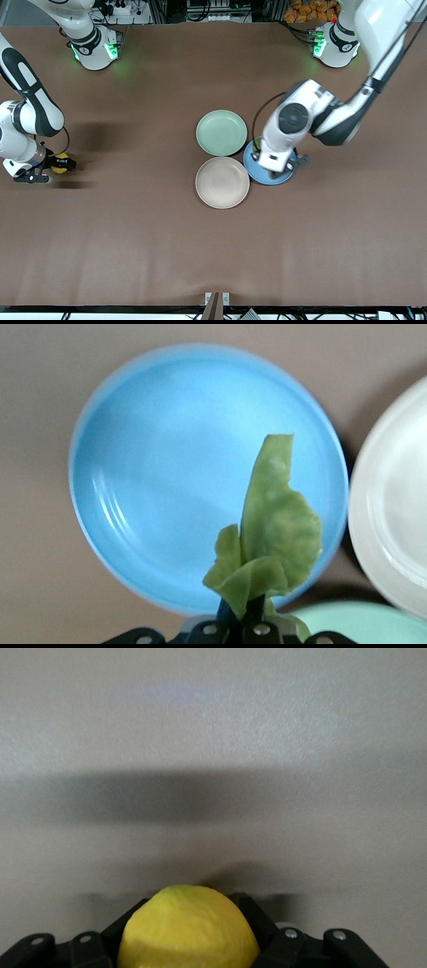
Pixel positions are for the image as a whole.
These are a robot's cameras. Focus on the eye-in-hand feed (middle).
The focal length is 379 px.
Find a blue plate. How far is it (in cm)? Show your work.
Location: (159, 474)
Edge pixels: (70, 493), (345, 464)
Apparent span = √((345 − 70)² + (493 − 464)²) = 277 px
Actual span ≈ 19.1 cm
Distance = focal length × actual span / apparent span = 379 × 19.1 / 277 = 26.1 cm
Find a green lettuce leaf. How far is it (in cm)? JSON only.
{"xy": [272, 522], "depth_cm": 14.7}
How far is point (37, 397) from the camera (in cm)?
27.4
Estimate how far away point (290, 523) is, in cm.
14.6
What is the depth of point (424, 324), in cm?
24.5
